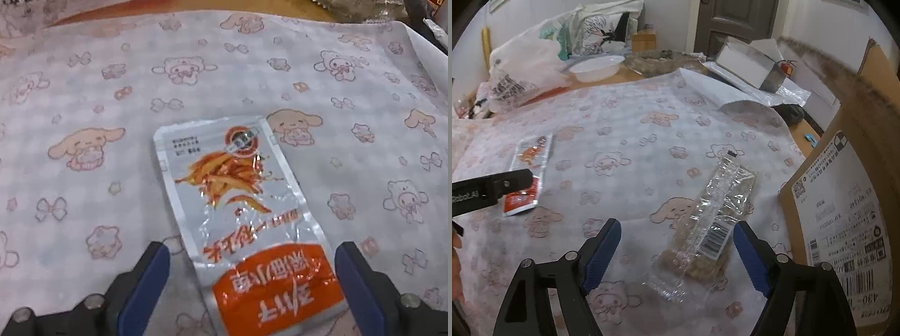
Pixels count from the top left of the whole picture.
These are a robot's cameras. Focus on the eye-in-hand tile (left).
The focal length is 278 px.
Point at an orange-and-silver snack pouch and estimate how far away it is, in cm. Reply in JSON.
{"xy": [249, 232], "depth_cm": 13.3}
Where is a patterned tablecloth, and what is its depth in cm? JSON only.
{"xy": [27, 119], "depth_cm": 14.0}
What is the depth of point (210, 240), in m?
0.128
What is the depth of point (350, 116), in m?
0.199
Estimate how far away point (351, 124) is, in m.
0.195
